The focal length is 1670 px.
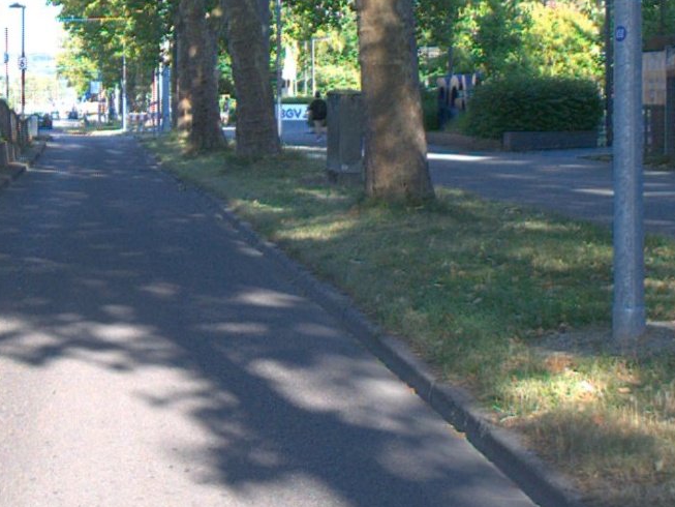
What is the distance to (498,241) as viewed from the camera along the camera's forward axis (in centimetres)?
1441

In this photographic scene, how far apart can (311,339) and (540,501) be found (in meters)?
4.27

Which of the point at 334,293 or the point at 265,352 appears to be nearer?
the point at 265,352

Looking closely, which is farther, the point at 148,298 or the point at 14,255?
the point at 14,255

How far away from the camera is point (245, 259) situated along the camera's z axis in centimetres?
1613

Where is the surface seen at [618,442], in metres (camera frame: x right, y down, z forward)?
(1.11, 0.71, 6.94)

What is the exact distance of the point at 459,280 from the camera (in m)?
12.1

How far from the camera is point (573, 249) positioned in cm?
1372

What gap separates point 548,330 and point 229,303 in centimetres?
344

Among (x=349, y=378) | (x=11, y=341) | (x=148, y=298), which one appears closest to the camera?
(x=349, y=378)

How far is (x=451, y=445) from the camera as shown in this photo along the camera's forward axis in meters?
7.80

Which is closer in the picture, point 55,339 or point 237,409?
point 237,409

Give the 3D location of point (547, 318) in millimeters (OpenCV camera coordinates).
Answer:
(1211, 353, 10057)

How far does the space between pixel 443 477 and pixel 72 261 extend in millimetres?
8981

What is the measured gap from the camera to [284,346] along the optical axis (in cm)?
1058

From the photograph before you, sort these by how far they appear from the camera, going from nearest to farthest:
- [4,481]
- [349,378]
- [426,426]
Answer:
[4,481] → [426,426] → [349,378]

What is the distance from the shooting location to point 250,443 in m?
7.64

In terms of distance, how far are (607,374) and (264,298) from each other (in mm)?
5009

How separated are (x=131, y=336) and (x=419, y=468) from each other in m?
3.89

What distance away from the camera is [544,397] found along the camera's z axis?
26.1ft

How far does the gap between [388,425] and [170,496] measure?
193 centimetres

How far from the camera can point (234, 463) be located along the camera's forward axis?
23.4 ft

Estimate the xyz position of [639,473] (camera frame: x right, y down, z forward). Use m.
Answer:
(1.11, 0.77, 6.52)
